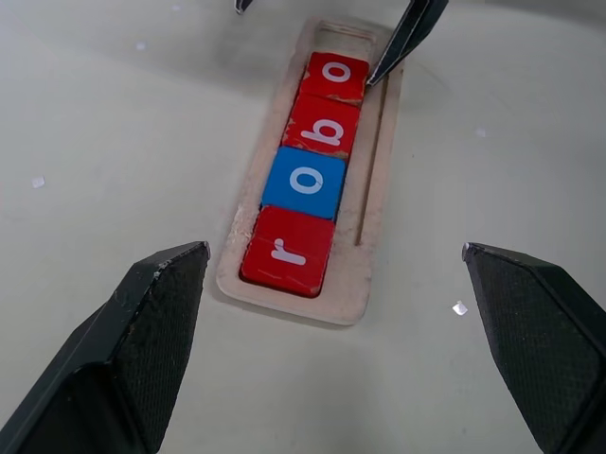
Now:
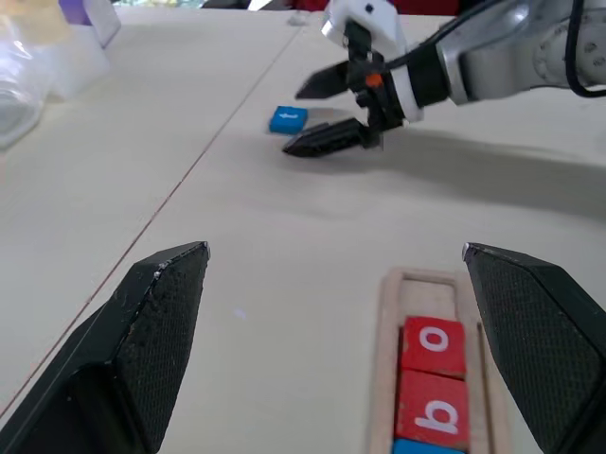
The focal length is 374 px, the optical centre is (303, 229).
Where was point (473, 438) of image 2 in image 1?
[357, 155]
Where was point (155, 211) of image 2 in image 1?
out of view
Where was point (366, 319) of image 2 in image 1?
[275, 59]
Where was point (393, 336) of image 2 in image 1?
[298, 72]
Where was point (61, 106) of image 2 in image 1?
out of view
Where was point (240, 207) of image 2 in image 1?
out of view
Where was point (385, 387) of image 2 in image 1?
[281, 111]
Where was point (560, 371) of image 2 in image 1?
on the gripper
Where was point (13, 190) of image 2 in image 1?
out of view
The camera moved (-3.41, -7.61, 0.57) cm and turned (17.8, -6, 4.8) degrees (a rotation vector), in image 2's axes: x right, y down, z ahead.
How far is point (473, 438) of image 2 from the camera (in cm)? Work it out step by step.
In image 1: (357, 155)
Lens distortion: small
Without the rotation = (357, 155) rotated by (-17.8, 6, -4.8) degrees = (395, 266)
Parallax in y = 266 - 438 = -172 px
Pixels from centre = 266 - 229 = 37 px
Depth = (focal length · move down - pixels from centre · move ahead) / parallax = (374 · (-7.61) - 37 · 0.57) / (-172) = (-2846.14 - 21.09) / (-172) = -2867.23 / (-172) = 16.7 cm
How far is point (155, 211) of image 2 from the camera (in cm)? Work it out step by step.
In image 1: out of view, so can't triangulate
Depth ≈ 27.9 cm
